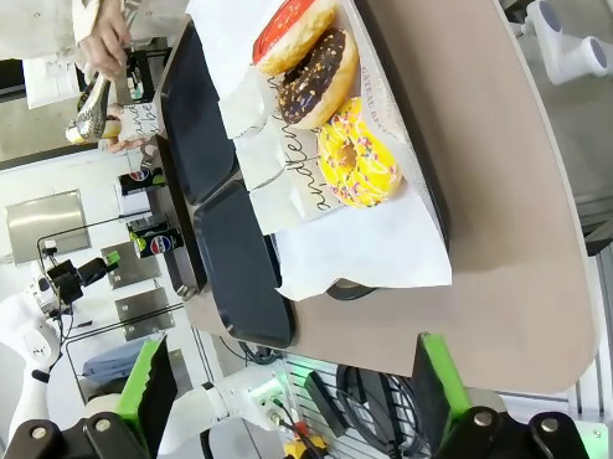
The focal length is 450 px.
The spot at (464, 62) has a depth from the camera of 30.1 cm.
The estimated depth of the spot at (511, 73) from the camera is 27.0 cm.
In camera coordinates, the spot at (329, 55) has a depth of 35.5 cm.
